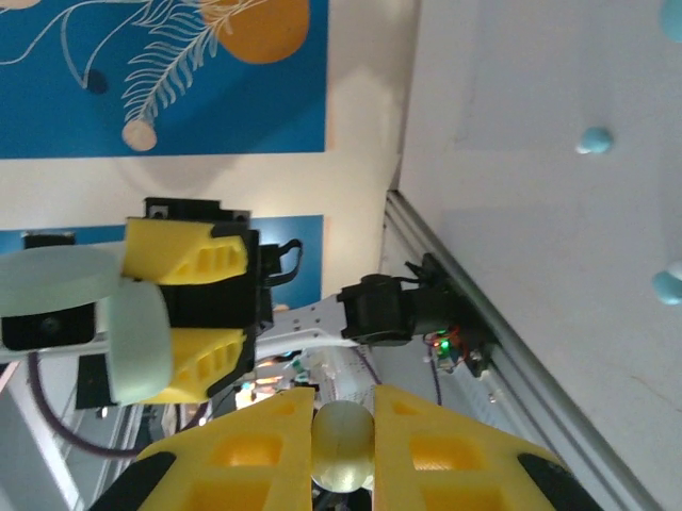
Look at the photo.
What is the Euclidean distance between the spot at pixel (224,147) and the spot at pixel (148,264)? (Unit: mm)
~598 mm.
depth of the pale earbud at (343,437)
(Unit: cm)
~8.6 cm.
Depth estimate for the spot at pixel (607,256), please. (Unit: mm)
~312 mm.
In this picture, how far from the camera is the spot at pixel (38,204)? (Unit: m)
~0.702 m.
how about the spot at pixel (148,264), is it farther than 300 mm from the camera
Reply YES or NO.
NO.
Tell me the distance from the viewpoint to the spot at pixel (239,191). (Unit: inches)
~29.7 in.
